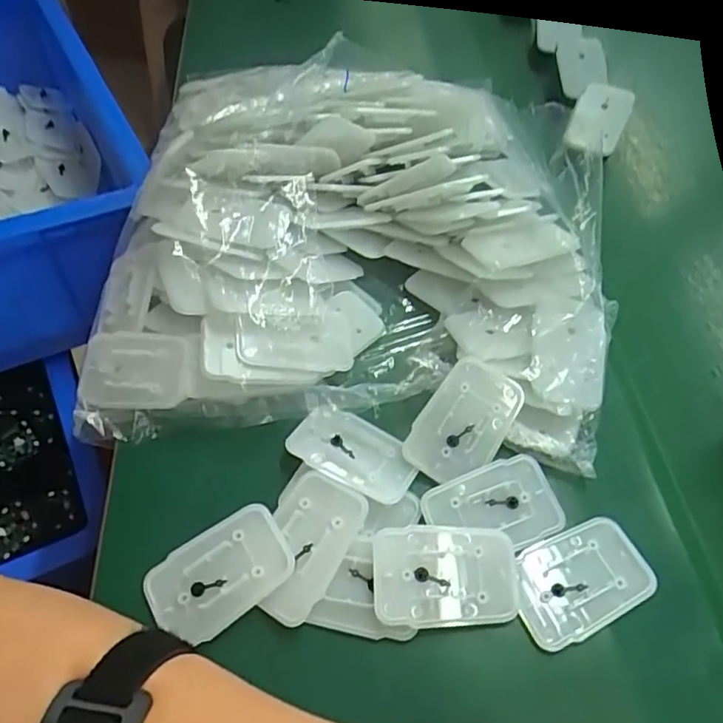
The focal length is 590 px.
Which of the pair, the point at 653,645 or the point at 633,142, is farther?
the point at 633,142

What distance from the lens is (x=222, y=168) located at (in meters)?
0.36

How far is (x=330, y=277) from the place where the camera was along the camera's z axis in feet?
1.19

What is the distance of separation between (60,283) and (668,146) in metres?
0.50

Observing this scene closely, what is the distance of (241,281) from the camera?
1.105 ft

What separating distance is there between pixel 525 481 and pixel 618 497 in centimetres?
4.9

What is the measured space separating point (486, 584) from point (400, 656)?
0.171 ft

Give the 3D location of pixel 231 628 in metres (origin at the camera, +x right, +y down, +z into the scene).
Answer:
(-0.060, 0.123, 0.272)

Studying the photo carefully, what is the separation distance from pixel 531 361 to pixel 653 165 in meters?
0.28

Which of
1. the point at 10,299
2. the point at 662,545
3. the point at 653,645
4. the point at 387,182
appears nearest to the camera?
the point at 653,645

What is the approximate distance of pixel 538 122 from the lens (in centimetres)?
34.7

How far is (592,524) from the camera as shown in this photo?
0.985ft

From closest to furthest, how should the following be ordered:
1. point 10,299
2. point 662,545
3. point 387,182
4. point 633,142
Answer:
point 662,545
point 387,182
point 10,299
point 633,142

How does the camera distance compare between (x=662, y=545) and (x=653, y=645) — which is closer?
(x=653, y=645)

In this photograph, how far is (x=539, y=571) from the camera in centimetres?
28.9

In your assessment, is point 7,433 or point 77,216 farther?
point 7,433

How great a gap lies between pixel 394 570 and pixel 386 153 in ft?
0.84

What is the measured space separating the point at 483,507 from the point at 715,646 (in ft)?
0.40

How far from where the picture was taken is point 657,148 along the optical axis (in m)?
0.49

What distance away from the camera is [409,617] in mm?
273

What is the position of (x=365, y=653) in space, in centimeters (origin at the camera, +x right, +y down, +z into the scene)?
(0.2, 13.6, 27.4)

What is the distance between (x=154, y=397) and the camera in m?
0.33

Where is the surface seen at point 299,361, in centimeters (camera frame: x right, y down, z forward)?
(-3.6, 0.0, 33.7)
